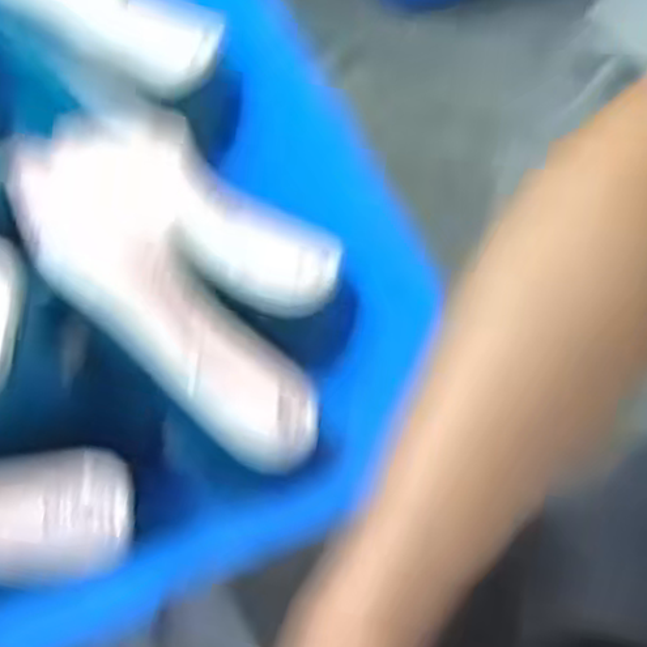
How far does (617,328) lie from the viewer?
0.372m

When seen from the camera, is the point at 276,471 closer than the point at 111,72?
Yes

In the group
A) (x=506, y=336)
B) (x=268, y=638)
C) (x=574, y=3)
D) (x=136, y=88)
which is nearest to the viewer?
(x=506, y=336)

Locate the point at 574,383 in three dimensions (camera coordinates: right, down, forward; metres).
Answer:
(0.095, 0.024, 0.373)

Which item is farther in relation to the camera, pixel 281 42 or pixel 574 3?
pixel 574 3

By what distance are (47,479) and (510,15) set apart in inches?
56.76

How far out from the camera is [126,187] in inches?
23.52

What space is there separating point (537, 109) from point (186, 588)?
1409 mm

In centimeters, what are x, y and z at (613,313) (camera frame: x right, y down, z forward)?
(10.7, -0.3, 37.0)

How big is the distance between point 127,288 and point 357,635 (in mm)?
257

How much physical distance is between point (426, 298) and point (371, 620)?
25.4cm

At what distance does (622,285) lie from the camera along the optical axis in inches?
14.42

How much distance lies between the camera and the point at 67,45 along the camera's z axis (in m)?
0.683

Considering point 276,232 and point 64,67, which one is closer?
point 276,232

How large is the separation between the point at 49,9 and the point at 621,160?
471 millimetres

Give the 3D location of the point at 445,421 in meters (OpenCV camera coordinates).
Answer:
(0.046, 0.038, 0.369)

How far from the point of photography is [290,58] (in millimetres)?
641

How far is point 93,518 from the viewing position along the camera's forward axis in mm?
510

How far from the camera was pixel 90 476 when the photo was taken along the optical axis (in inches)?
20.34

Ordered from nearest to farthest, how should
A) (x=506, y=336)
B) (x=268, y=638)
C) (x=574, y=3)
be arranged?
1. (x=506, y=336)
2. (x=268, y=638)
3. (x=574, y=3)

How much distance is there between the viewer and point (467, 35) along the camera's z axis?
5.634ft

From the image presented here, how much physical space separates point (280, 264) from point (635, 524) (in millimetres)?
250

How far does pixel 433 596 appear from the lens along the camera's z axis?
1.180ft
